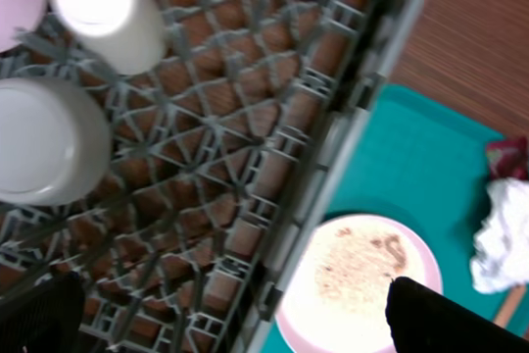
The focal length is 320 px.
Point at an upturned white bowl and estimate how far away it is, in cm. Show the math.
Location: (29, 140)
Endpoints: (30, 77), (30, 204)
Apparent span = 204 - 77 = 127 px
Real span ≈ 9.9 cm
Distance = focal length × real span / apparent span = 320 × 9.9 / 127 = 24.9 cm
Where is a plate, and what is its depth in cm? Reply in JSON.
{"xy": [359, 284], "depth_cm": 35.9}
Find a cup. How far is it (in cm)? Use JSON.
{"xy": [113, 29], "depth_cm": 22.2}
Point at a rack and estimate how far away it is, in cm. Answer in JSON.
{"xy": [216, 147], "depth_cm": 33.4}
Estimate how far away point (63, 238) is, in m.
0.338
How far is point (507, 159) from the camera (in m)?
0.338
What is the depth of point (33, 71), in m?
0.315
